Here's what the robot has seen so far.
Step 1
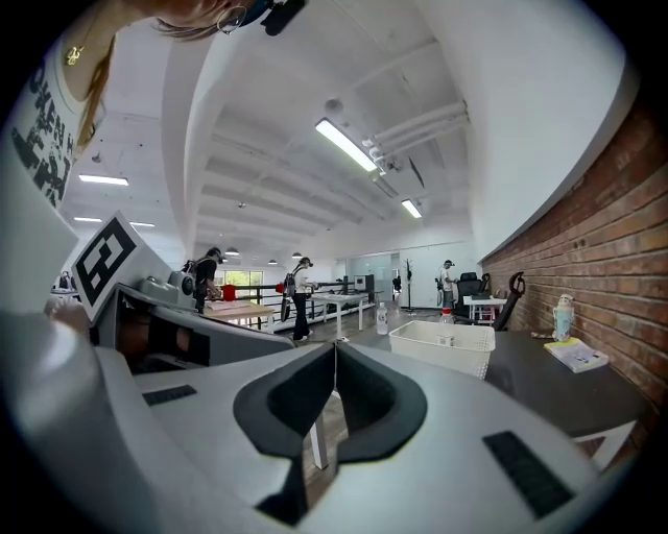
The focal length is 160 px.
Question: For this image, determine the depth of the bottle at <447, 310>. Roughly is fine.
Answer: 0.5 m

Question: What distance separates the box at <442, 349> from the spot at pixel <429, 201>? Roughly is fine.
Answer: 4.7 m

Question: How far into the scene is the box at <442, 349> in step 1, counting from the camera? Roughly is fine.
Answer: 0.4 m

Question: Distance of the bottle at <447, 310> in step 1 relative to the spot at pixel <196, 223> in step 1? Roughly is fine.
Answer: 7.7 m

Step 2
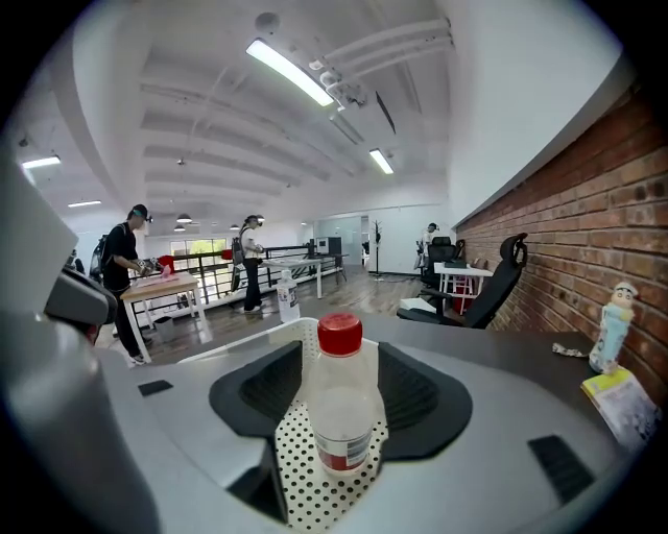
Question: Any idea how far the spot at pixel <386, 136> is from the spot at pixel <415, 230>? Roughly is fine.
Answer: 2.9 m

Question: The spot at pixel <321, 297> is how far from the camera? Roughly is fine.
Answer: 3.1 m

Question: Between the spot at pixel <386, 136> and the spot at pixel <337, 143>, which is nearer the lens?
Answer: the spot at pixel <386, 136>

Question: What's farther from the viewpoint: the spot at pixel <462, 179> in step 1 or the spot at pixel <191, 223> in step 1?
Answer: the spot at pixel <191, 223> in step 1

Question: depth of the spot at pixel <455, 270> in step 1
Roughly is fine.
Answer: 4.2 m

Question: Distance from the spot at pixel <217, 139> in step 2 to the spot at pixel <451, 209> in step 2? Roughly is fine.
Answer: 5.6 m

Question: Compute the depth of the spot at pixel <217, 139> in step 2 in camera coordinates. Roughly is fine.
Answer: 2.4 m

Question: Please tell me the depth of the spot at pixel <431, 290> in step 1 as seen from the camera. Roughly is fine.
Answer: 4.6 m

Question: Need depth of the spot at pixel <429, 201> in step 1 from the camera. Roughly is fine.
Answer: 3.9 m

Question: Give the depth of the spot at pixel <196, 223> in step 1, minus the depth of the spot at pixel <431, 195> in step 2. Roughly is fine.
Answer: 1.0 m

